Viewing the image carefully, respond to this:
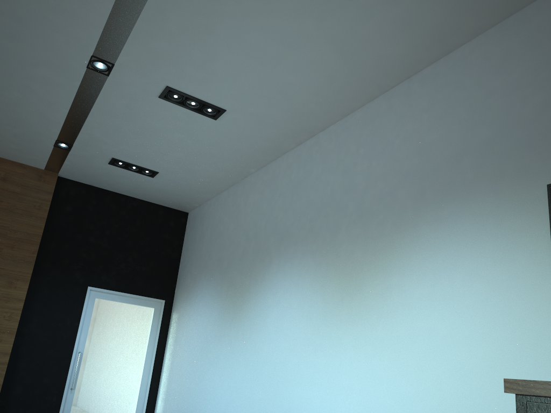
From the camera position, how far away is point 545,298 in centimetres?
263

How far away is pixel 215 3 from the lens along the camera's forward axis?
351 centimetres

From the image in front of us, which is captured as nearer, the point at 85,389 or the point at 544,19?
the point at 544,19

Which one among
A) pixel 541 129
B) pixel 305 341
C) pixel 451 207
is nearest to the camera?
pixel 541 129

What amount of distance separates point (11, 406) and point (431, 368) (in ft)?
18.6

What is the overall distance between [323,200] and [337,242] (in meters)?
0.57

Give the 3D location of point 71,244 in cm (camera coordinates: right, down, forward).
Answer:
(-304, 24, 710)

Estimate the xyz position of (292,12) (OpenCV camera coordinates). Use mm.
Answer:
(125, -1593, 3515)

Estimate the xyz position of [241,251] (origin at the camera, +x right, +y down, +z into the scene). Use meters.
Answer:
(-0.43, 0.30, 6.06)

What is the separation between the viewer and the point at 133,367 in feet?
23.8

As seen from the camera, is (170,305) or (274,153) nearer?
(274,153)

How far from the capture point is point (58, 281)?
6.91 m

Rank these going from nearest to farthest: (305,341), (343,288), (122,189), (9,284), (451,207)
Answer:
(451,207) → (343,288) → (305,341) → (9,284) → (122,189)

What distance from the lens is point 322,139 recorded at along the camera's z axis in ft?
16.7

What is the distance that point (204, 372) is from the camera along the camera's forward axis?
6092 mm

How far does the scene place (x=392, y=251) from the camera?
375 cm

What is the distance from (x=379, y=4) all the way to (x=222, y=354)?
13.7ft

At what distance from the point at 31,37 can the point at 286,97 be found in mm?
2291

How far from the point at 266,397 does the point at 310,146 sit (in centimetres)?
268

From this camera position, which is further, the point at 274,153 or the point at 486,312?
the point at 274,153

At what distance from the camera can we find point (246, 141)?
5.50m

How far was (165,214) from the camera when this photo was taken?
26.2 feet

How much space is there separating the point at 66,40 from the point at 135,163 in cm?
247
